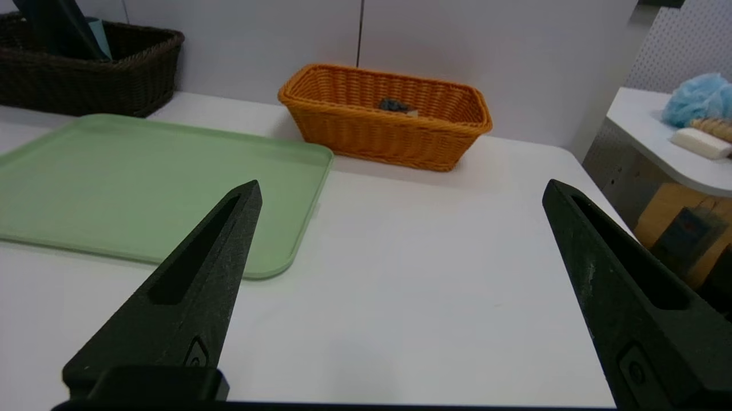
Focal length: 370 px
the surface at (x=289, y=94) / the surface at (x=42, y=224) distance - 30.2 cm
the surface at (x=94, y=160) camera depth - 46.4 cm
distance the surface at (x=205, y=145) to the surface at (x=94, y=160) - 13.3 cm
the surface at (x=335, y=163) depth - 53.1 cm
the surface at (x=205, y=145) depth - 52.5 cm
